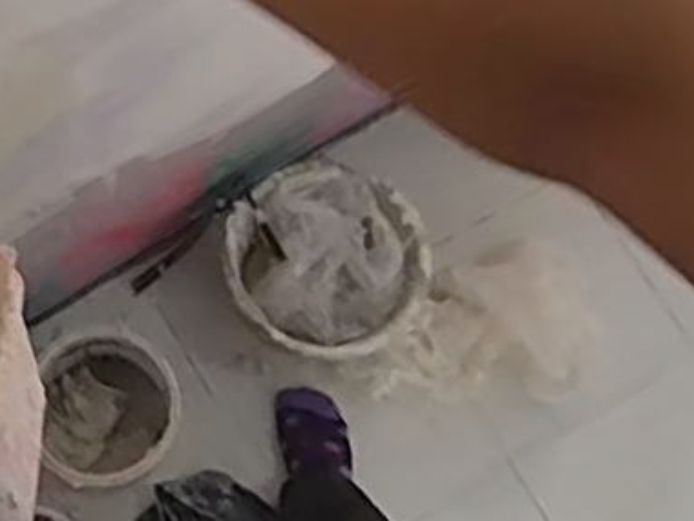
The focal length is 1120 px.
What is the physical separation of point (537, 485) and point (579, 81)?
4.468 feet

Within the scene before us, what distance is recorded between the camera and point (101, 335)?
1.361 metres

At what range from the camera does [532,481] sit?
1.616 meters

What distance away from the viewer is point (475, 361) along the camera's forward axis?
1596mm

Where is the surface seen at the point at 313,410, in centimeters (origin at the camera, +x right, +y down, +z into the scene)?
(-4.8, 20.5, 155.3)

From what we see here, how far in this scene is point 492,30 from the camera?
0.310 metres

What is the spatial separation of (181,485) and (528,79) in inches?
46.23

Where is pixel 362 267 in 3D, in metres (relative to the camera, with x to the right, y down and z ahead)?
(0.013, 0.011, 1.468)

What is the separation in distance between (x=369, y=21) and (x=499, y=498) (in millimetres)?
1373

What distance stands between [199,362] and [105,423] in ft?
0.534

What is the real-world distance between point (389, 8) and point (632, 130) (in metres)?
0.069

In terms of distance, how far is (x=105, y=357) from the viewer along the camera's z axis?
144.4 cm

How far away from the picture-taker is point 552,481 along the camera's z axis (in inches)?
63.53

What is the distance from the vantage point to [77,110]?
37.93 inches

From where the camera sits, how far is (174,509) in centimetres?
139.1

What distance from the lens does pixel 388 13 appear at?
31.4 centimetres

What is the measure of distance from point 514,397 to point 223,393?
1.285 ft

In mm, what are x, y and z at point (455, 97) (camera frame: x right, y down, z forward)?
(27, -43, 329)

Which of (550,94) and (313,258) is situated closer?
(550,94)
